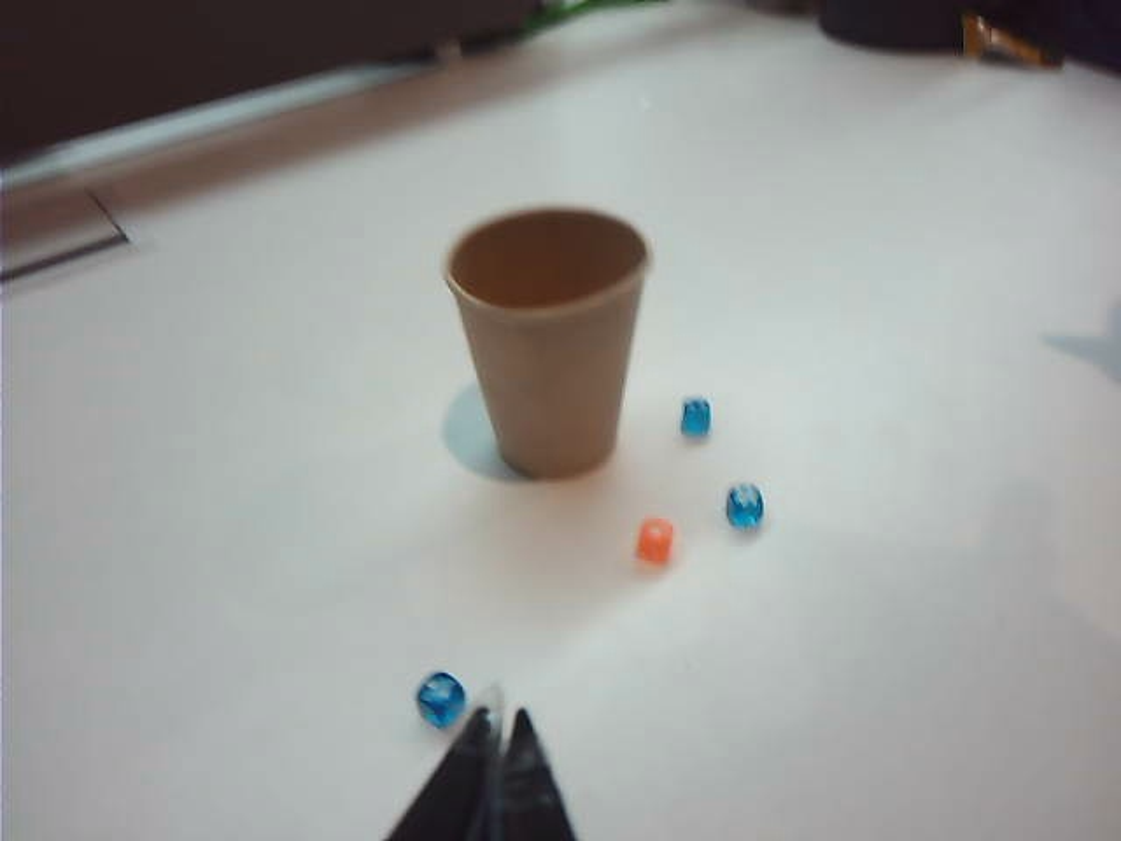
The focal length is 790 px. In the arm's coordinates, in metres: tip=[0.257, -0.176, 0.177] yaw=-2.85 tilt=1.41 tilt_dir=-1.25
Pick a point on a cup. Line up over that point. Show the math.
Cup: at (547, 281)
Going straight down, the gripper lands: below the image
Offset right in the image ≈ -0.013 m
Offset up in the image ≈ 0.242 m
Image right, in the arm's axes = (cos(yaw), sin(yaw)) = (cos(-2.85), sin(-2.85)) = (-0.958, -0.287)
Image up, in the arm's axes = (-sin(yaw), cos(yaw)) = (0.287, -0.958)
Move = offset right × image right + offset up × image up = -0.013 × (-0.958, -0.287) + 0.242 × (0.287, -0.958) = (0.082, -0.228) m
Target = tip + move = (0.257, -0.176) + (0.082, -0.228) = (0.339, -0.404) m
Length of the move = √(0.082² + (-0.228)²) = 0.242 m
Lined up already (within 0.02 m)? 0.242 ≥ 0.02, so no
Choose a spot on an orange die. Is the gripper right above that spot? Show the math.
Orange die: at (655, 533)
Going straight down, the gripper lands: below the image
Offset right in the image ≈ 0.024 m
Offset up in the image ≈ 0.152 m
Image right, in the arm's axes = (cos(yaw), sin(yaw)) = (cos(-2.85), sin(-2.85)) = (-0.958, -0.287)
Image up, in the arm's axes = (-sin(yaw), cos(yaw)) = (0.287, -0.958)
Move = offset right × image right + offset up × image up = 0.024 × (-0.958, -0.287) + 0.152 × (0.287, -0.958) = (0.021, -0.153) m
Target = tip + move = (0.257, -0.176) + (0.021, -0.153) = (0.278, -0.329) m
Length of the move = √(0.021² + (-0.153)²) = 0.154 m
Lined up (within 0.02 m)? 0.154 ≥ 0.02, so no
